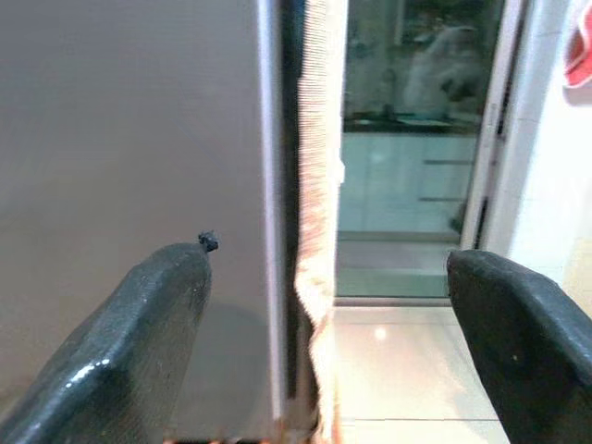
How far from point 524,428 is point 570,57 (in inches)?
56.19

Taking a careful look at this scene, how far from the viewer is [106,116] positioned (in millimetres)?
229

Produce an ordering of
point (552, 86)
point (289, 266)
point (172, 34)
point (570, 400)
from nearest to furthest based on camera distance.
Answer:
point (570, 400) < point (172, 34) < point (289, 266) < point (552, 86)

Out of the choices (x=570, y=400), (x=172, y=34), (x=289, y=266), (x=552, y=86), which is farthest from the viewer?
(x=552, y=86)

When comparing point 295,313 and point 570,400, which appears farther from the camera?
point 295,313

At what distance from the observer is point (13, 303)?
11.18 inches

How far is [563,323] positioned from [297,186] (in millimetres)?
195

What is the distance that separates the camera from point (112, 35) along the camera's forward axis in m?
0.212

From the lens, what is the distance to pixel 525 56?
4.100 ft

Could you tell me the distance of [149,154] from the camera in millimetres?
238

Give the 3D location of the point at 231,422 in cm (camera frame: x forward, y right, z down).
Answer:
(32.4, -5.8, 17.1)

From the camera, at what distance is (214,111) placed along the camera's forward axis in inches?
8.95

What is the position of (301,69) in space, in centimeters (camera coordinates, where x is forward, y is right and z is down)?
(21.8, 0.1, -8.9)

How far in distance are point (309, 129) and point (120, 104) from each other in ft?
0.377

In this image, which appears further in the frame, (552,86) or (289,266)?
(552,86)

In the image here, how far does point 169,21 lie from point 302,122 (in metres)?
0.092

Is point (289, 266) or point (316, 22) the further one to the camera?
point (289, 266)

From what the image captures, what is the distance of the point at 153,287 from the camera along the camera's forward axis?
0.070 meters

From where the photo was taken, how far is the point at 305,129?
0.233 meters

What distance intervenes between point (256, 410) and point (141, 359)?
11.39 inches

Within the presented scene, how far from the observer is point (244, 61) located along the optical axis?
0.712 ft

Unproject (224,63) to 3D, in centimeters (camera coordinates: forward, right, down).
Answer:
(21.7, -4.3, -9.2)
